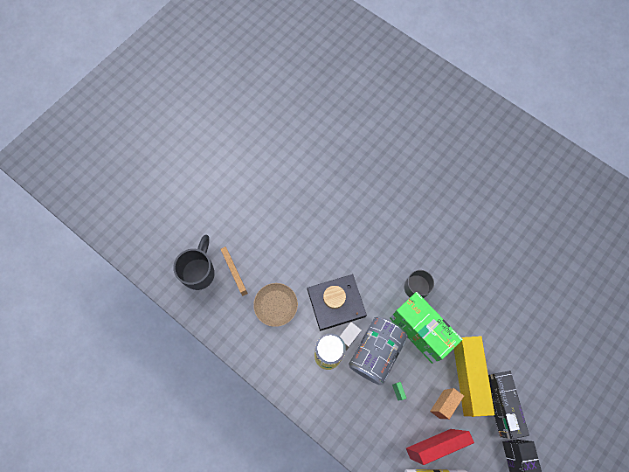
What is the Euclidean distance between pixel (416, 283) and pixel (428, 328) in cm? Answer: 13.4 cm
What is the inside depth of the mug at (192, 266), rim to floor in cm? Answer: 5.6 cm
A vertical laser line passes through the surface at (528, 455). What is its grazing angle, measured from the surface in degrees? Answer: 90 deg
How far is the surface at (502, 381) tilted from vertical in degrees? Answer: 89 deg
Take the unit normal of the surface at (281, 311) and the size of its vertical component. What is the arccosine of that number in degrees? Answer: 0 deg
